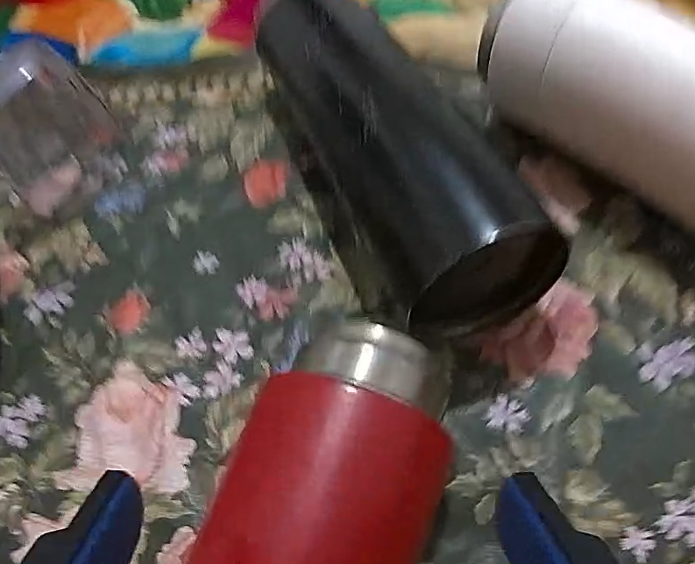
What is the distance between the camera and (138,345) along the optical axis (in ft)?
0.69

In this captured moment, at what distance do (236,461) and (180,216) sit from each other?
0.15 meters

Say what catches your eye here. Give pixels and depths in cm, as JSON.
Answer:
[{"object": "red cup", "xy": [306, 560], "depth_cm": 10.6}, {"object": "white flask", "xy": [639, 96], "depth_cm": 17.7}, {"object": "black flask", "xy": [402, 175], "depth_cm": 17.0}, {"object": "floral cloth", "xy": [639, 429], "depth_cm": 16.9}]

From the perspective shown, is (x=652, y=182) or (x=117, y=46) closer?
(x=652, y=182)

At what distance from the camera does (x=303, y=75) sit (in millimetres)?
218

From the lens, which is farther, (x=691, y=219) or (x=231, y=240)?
(x=231, y=240)

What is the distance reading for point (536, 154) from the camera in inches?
9.59

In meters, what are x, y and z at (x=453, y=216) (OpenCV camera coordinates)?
(0.031, -0.019, 0.156)

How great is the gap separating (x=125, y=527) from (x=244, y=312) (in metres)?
0.12

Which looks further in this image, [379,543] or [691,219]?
[691,219]

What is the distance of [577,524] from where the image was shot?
15.4 cm

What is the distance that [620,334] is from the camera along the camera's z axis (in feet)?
0.62

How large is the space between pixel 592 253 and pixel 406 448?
5.29 inches

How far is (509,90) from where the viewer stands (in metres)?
0.22

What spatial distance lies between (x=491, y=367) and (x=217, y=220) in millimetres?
136

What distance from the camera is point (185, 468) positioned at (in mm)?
179

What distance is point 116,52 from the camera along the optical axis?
48.7cm

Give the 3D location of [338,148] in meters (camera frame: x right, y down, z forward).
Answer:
(-0.003, -0.049, 0.194)
